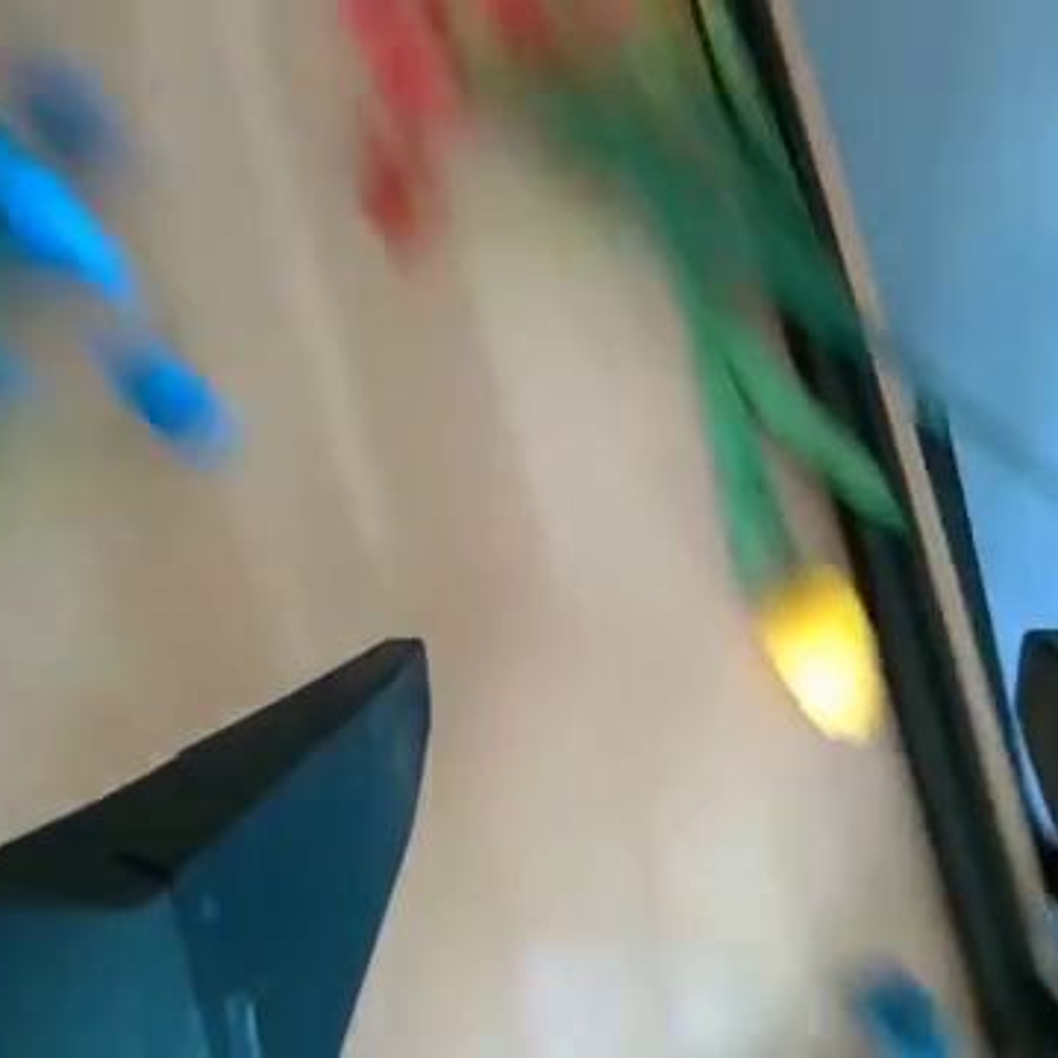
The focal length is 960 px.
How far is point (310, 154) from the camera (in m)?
0.310
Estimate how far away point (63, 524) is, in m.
0.294
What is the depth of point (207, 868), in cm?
6.0
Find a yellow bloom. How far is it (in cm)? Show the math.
Pixel: (812, 618)
Endpoints: (794, 578), (859, 739)
Apparent size = √((859 - 794)² + (739 - 578)²) = 174 px
Actual size ≈ 6.0 cm
Depth = focal length × actual size / apparent size = 960 × 6.0 / 174 = 33.1 cm
